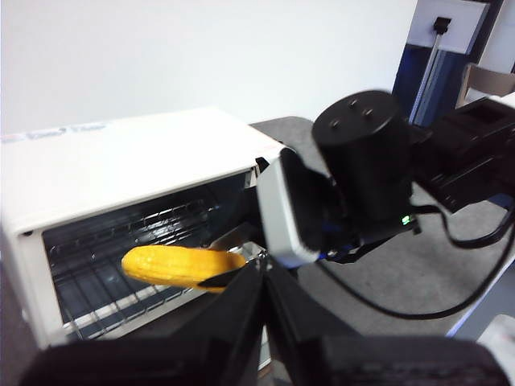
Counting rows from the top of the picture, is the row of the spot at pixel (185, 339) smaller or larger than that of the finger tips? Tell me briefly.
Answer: The row number is larger for the spot at pixel (185, 339).
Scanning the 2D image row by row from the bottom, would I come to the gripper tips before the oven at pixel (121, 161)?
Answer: Yes.
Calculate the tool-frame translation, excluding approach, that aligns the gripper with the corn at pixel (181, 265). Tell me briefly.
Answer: You'd move 0.063 m left and 0.076 m down.
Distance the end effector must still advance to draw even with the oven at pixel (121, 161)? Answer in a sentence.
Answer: Looking down the gripper's axis, the fingertips are behind the oven at pixel (121, 161) by 0.300 m.
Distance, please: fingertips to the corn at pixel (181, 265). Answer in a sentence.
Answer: Right now, the corn at pixel (181, 265) is 0.166 m from the gripper tips.
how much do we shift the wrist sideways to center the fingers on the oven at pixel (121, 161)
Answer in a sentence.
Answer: Measured sideways from the fingers, the position of the oven at pixel (121, 161) is 0.163 m left.
